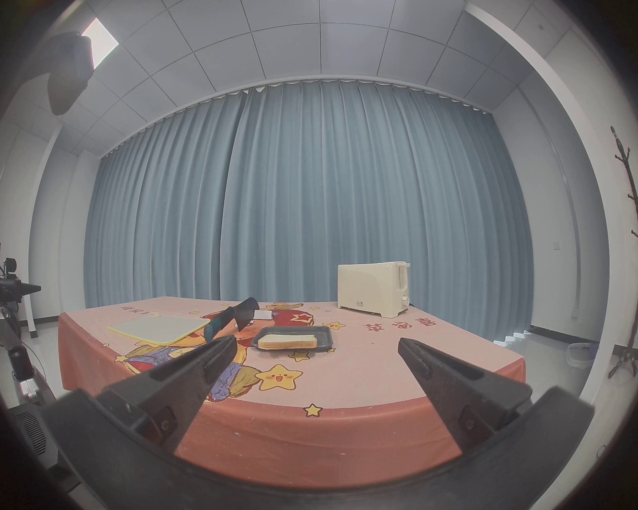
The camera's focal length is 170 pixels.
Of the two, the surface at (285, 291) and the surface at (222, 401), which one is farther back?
the surface at (285, 291)
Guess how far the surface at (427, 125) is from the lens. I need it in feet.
4.2 feet
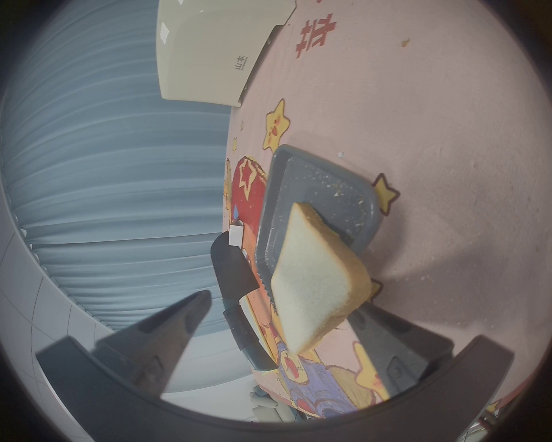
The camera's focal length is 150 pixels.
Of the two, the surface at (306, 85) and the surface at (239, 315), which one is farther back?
the surface at (239, 315)
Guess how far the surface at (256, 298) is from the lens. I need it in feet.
0.9 feet
